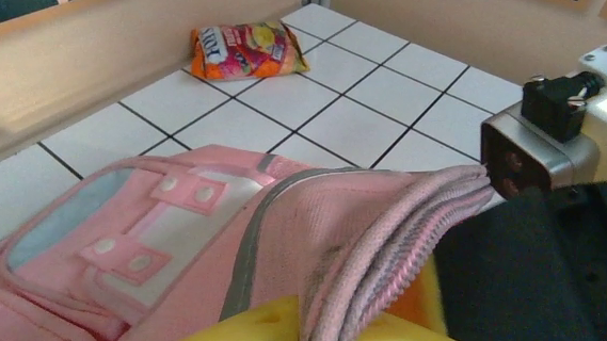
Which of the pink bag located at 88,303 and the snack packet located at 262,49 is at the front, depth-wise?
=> pink bag
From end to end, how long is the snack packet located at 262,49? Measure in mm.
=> 144
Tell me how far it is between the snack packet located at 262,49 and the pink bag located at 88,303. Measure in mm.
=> 394
